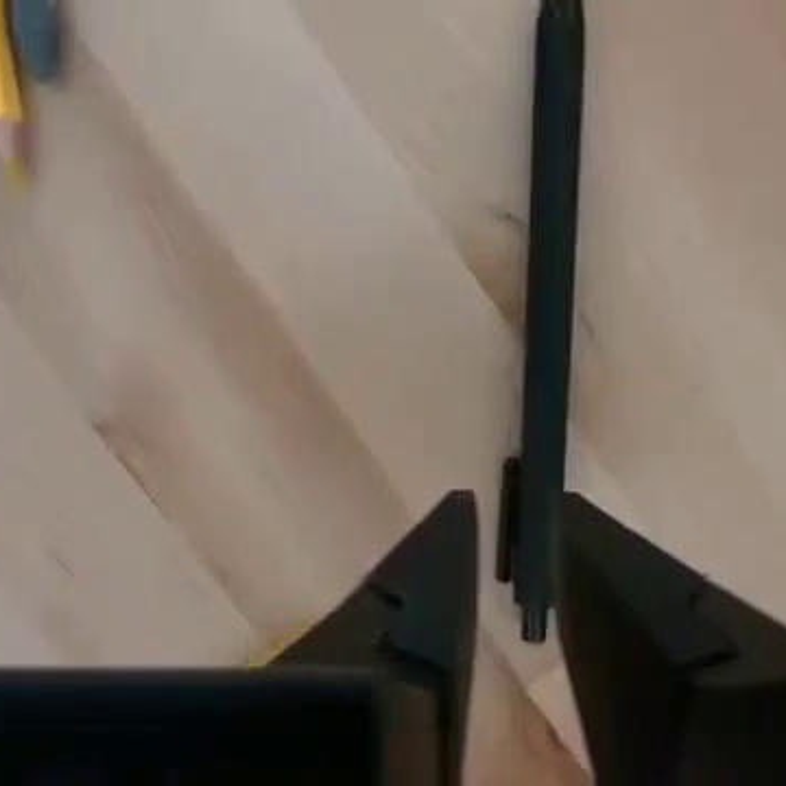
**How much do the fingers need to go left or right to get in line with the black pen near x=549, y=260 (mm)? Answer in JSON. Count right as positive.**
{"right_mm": 9}

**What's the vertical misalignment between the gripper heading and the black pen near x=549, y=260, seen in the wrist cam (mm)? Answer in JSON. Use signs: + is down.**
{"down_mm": -30}

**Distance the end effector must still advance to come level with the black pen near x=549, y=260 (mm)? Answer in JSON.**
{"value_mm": 54}

